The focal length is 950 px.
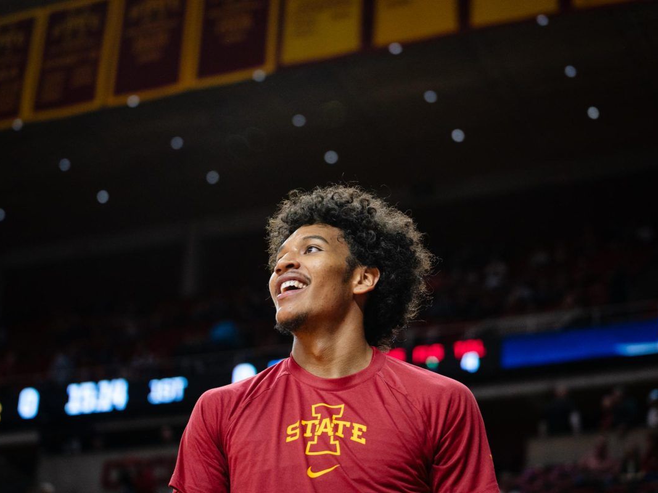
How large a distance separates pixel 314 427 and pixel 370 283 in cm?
54

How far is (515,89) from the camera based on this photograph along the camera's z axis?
17227mm

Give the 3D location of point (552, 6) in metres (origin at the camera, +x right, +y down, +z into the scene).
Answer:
(2.81, -3.02, 11.96)

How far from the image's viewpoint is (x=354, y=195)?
123 inches

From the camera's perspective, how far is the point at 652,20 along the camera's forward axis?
49.1 feet

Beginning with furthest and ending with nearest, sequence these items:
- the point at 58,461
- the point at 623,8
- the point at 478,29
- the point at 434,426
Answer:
1. the point at 58,461
2. the point at 623,8
3. the point at 478,29
4. the point at 434,426

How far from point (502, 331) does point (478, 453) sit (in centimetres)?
1292

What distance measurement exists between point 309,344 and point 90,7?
42.0 ft

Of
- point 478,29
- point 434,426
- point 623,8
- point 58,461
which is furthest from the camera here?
point 58,461

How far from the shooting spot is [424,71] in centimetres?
1675

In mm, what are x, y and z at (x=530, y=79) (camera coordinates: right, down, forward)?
(3563, -2959, 16822)

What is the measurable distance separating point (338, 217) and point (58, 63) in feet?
40.2

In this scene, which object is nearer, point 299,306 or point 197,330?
point 299,306

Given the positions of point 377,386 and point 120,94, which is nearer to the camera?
point 377,386

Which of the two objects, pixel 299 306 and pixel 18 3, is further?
pixel 18 3

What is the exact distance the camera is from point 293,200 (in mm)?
3214

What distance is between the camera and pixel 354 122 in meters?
18.7

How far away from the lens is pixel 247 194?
22456 millimetres

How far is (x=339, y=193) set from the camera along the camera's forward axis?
310 cm

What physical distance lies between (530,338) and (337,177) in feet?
24.4

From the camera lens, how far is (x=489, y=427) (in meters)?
17.7

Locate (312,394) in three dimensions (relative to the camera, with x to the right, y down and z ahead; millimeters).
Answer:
(-47, 423, 2709)

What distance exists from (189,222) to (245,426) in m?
21.8
